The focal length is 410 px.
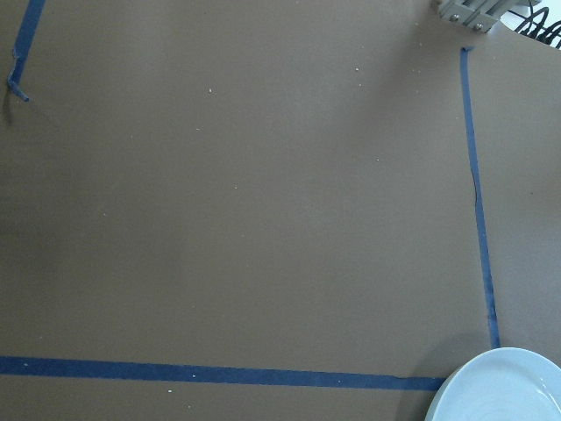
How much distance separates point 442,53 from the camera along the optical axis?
16.84 inches

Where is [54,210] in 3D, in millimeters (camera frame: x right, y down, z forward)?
(-143, -2, 258)

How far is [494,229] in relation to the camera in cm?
38.1

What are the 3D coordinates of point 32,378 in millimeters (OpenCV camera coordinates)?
(-140, 93, 228)

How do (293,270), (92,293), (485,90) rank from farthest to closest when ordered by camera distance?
1. (485,90)
2. (293,270)
3. (92,293)

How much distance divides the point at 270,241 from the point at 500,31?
391mm

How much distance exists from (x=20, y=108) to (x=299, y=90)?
0.208 meters

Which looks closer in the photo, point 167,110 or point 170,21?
point 167,110

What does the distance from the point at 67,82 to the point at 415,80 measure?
1.008ft

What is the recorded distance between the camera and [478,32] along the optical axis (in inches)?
18.00

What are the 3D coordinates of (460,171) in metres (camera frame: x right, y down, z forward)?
(0.171, -0.039, 0.388)

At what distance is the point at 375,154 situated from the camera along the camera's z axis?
358 millimetres

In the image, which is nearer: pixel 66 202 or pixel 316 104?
pixel 66 202

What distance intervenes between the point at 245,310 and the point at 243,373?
0.040 m

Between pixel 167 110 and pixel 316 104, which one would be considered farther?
pixel 316 104

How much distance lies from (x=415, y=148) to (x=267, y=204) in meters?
0.160

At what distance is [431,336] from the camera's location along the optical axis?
1.064 ft

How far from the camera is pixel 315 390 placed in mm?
280

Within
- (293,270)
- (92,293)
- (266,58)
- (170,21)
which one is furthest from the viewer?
(266,58)

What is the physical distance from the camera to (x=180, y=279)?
0.271m

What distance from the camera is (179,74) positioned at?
315mm

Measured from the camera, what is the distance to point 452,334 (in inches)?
13.05

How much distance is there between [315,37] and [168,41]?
0.134m
